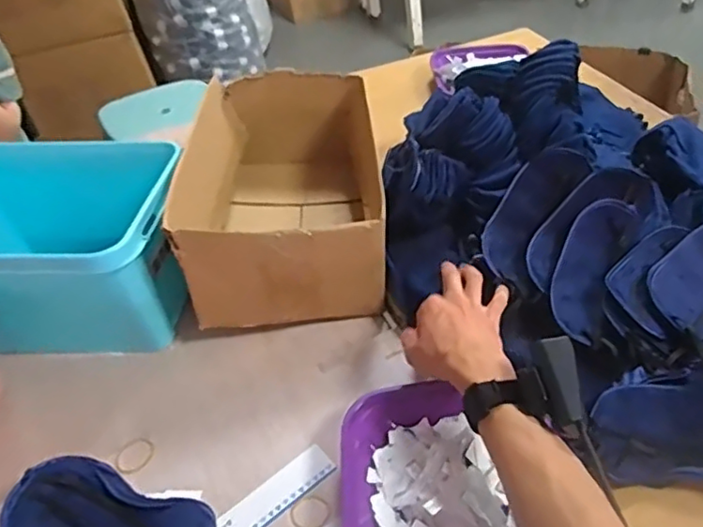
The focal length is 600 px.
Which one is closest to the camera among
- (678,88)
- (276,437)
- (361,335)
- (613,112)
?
(276,437)

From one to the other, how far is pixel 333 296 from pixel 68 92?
72.68 inches

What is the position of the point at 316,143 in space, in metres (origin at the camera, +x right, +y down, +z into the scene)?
(-0.044, -0.174, 0.905)

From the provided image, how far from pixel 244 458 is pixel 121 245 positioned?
228 mm

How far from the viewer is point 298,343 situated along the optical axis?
27.19 inches

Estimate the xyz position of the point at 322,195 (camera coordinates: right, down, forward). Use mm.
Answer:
(-36, -99, 906)

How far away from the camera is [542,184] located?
2.123 ft

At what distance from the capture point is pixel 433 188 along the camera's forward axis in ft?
2.189

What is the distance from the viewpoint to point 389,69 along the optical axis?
1.178 metres

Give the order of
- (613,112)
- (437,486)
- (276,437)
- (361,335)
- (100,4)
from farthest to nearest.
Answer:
(100,4)
(613,112)
(361,335)
(276,437)
(437,486)

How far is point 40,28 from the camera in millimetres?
2287

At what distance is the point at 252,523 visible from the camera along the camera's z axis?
0.547 m

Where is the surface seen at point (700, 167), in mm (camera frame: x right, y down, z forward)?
(449, -125, 701)

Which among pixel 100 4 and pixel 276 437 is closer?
pixel 276 437

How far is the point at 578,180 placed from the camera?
2.085 feet

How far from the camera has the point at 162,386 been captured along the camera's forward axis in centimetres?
69.8

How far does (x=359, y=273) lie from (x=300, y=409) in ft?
0.489

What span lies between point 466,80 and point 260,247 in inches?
14.04

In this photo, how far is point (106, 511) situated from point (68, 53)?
204.2cm

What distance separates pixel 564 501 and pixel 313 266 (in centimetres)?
35.1

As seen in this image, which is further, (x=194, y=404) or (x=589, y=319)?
(x=194, y=404)

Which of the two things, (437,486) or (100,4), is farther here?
(100,4)

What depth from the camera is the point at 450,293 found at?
578 mm
